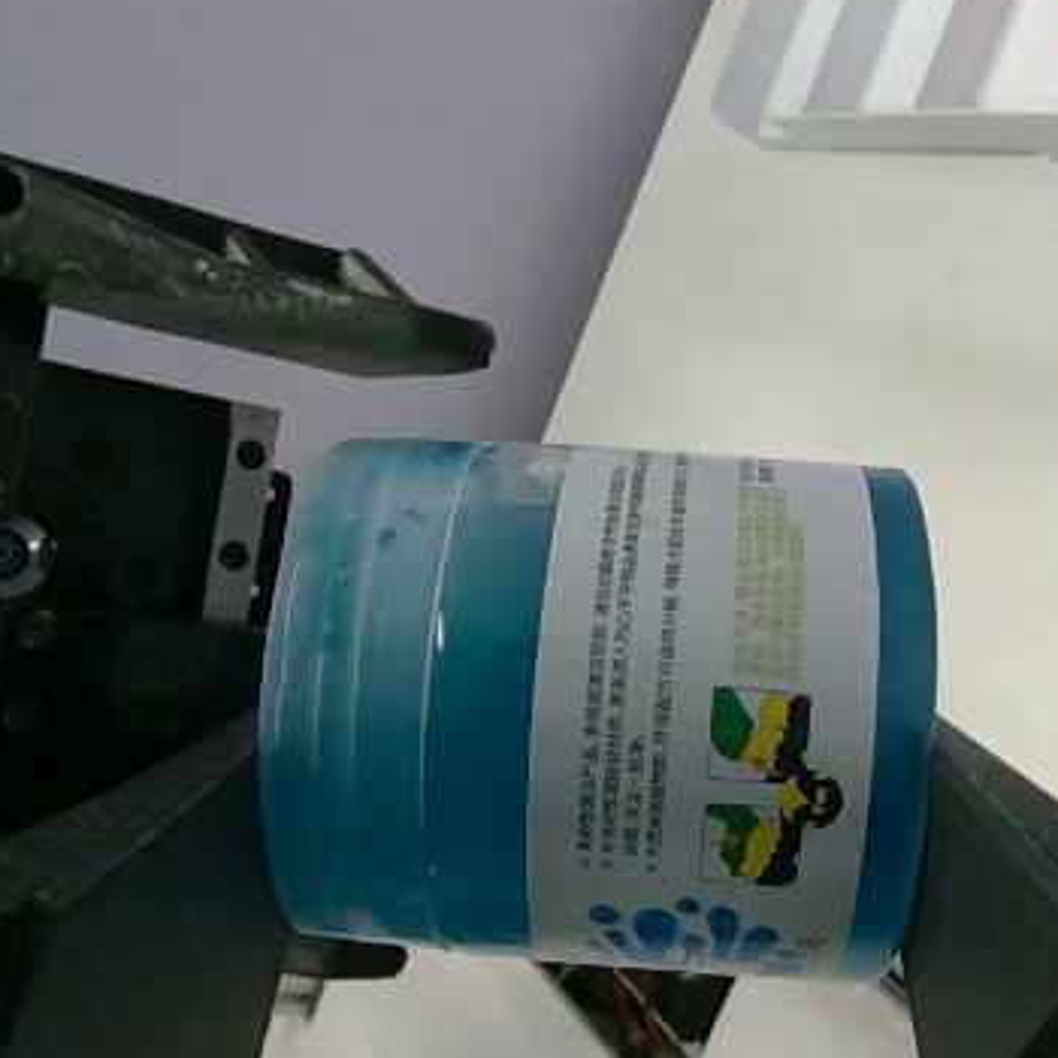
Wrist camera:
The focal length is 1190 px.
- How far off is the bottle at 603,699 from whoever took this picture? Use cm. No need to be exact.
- 12 centimeters.
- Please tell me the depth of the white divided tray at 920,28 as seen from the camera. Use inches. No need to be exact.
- 23 inches.
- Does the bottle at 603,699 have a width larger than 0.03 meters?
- Yes.
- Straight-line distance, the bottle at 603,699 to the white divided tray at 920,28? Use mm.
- 561 millimeters.
